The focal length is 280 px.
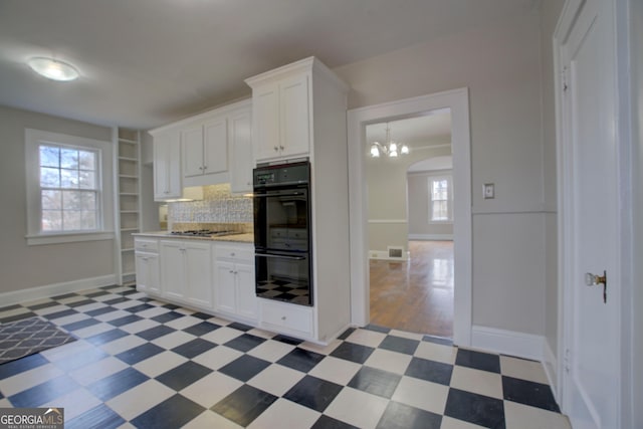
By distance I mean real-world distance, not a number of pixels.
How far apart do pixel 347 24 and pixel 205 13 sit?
42.7 inches

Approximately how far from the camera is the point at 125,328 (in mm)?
2865

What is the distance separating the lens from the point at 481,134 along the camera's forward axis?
7.53 feet

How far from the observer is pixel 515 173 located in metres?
2.20

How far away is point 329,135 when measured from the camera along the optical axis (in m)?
2.57

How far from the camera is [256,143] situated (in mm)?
2693

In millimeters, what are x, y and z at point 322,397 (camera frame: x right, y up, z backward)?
(3, -1150, -1757)

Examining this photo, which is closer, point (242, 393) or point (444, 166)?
point (242, 393)

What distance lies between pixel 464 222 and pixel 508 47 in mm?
1412

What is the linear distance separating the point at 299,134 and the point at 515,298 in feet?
7.25

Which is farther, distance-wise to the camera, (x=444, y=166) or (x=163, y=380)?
(x=444, y=166)

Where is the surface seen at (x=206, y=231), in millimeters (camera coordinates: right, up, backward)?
(-1623, -241, -3941)

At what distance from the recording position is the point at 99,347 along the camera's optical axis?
2.46 meters

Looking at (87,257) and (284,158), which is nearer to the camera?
(284,158)

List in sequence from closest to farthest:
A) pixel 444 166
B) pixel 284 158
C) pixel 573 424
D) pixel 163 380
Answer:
pixel 573 424 → pixel 163 380 → pixel 284 158 → pixel 444 166

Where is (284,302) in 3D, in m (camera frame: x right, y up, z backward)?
(-0.33, -0.80, -2.54)

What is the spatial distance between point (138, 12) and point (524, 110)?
3.00m

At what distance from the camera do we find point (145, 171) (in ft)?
16.4

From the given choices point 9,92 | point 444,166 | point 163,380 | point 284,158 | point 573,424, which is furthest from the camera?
point 444,166

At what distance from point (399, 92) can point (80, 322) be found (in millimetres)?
4095

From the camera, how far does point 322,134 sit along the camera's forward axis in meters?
2.47

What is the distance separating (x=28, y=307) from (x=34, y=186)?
1.66 meters

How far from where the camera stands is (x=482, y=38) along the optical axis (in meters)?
2.28
